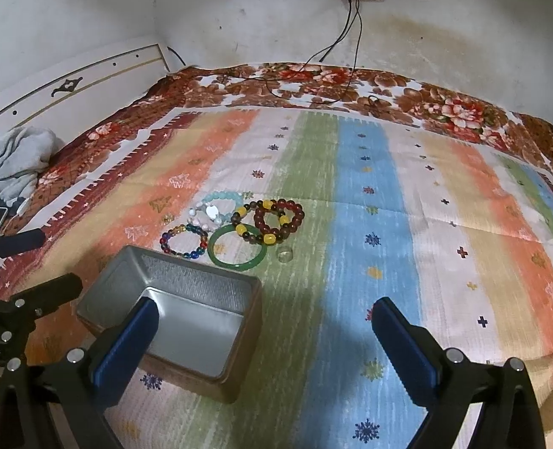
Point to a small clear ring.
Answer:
(284, 254)

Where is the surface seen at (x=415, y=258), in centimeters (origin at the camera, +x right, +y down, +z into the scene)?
(18.0, 4.3, 29.9)

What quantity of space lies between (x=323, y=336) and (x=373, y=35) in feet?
3.583

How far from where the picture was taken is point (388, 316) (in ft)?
0.308

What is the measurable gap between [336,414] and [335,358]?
0.055 m

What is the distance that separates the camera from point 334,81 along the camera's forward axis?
0.885 meters

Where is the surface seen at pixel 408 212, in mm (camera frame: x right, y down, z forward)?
(205, -20, 366)

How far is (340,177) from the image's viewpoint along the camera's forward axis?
1.438 ft

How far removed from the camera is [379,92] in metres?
0.814

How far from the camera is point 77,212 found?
0.373 meters

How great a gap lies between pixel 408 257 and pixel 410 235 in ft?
0.142

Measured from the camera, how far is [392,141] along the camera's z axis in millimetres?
561

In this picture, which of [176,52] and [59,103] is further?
[176,52]

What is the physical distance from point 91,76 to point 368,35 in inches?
43.66

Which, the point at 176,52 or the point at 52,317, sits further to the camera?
the point at 176,52

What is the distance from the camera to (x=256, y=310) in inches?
7.78

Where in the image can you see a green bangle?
(237, 250)

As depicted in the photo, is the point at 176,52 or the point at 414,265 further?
the point at 176,52

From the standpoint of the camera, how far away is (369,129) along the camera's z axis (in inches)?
23.93
